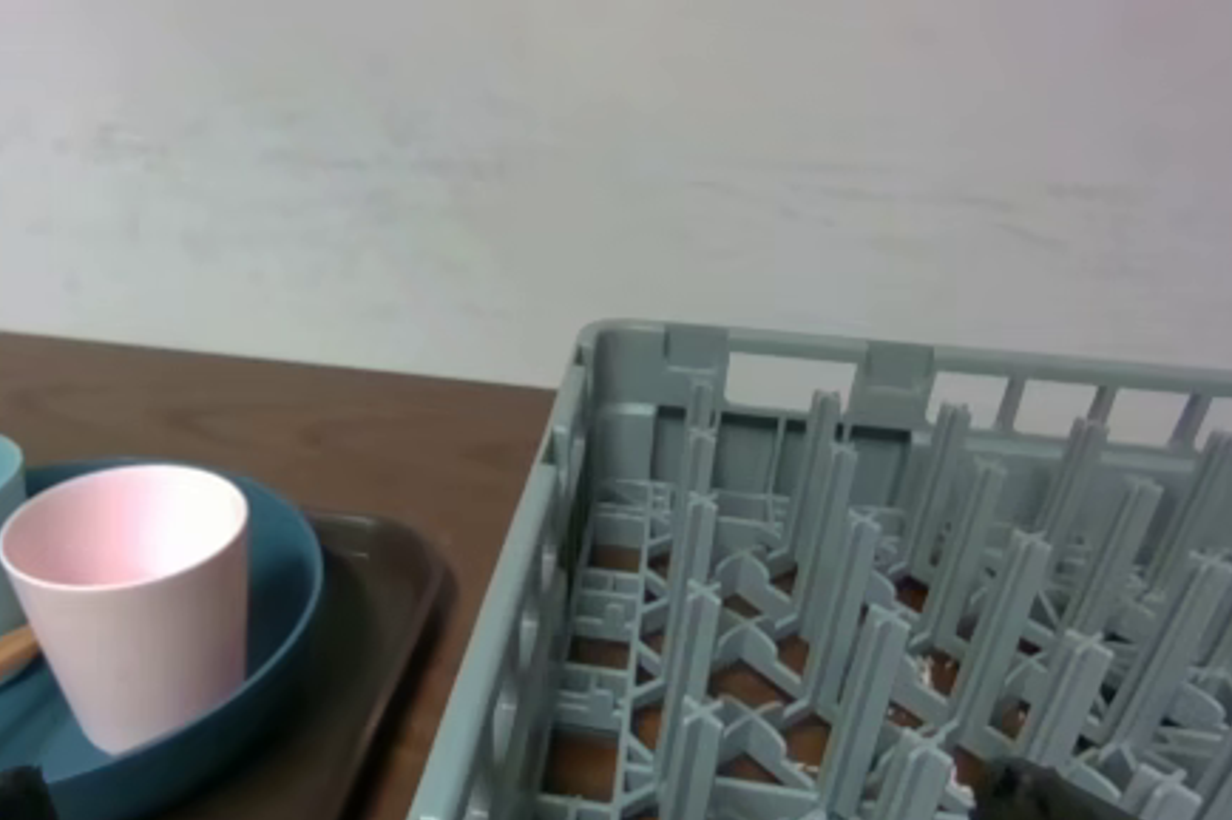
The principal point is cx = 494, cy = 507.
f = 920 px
**What are the camera-frame x, y, z coordinates of the pale-pink cup, in metres? The axes are x right, y up, z backward.**
[-0.130, -0.013, -0.324]

